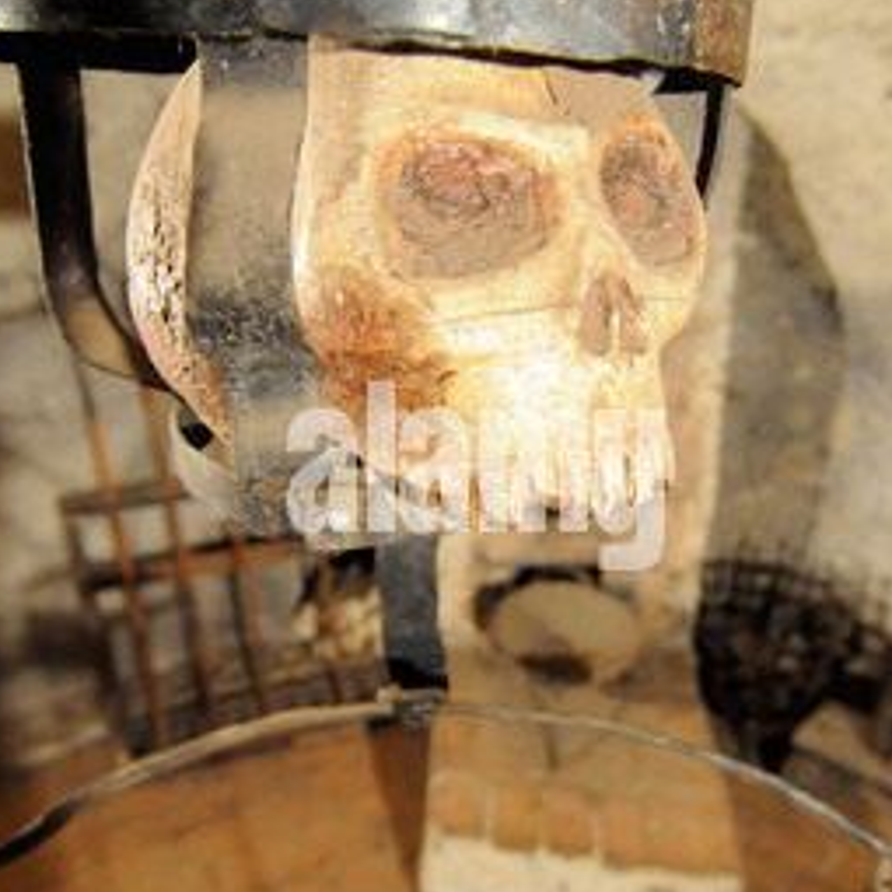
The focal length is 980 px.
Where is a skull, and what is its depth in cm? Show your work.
Position in the image: (459, 250)
Endpoints: (131, 208), (697, 285)
Size in the image = sqrt((697 - 131)^2 + (285 - 208)^2) = 571 px
True size ≈ 17.0 cm
Distance from the camera = focal length * true size / size in the image = 980 * 17.0 / 571 = 29.2 cm
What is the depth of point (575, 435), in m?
0.29
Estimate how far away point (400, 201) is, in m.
0.28
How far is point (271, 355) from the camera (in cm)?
27.1
